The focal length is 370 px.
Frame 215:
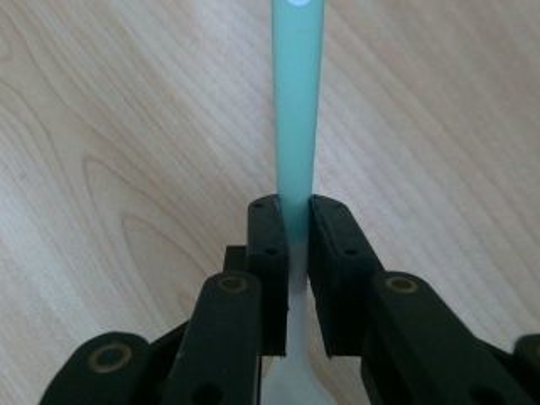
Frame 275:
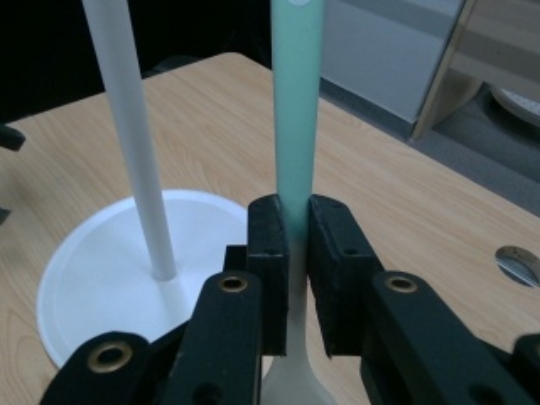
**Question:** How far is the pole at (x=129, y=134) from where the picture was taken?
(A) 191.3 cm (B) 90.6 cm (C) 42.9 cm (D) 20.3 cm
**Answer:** D

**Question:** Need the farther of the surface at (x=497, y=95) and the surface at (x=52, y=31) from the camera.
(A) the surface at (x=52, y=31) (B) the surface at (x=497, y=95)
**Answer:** B

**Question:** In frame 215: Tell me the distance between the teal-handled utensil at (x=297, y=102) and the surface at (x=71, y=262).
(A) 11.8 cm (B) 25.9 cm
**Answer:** A

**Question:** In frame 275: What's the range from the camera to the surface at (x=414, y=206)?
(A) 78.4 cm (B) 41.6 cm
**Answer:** B

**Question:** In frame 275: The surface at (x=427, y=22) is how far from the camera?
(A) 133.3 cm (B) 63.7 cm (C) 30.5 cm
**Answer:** A

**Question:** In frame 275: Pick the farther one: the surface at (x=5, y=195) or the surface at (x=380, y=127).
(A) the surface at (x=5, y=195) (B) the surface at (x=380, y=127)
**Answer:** B

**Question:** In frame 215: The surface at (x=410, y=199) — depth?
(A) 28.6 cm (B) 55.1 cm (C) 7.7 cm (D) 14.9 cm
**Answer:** D

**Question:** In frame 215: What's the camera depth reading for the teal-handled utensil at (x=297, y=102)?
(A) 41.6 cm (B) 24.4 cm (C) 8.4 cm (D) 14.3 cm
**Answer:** C

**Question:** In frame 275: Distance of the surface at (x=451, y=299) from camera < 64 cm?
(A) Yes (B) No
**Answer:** A

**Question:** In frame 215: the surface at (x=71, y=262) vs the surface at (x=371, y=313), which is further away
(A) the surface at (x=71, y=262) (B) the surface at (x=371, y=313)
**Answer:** A

